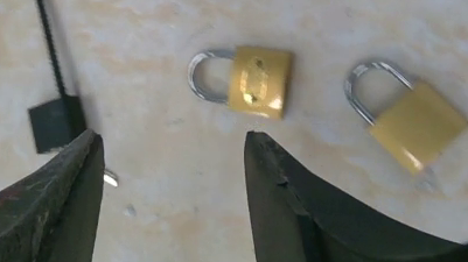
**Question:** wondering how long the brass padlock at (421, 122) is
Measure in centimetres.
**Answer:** 5.7 cm

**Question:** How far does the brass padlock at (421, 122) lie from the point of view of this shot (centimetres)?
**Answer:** 24.3 cm

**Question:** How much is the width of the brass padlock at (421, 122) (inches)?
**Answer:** 1.4 in

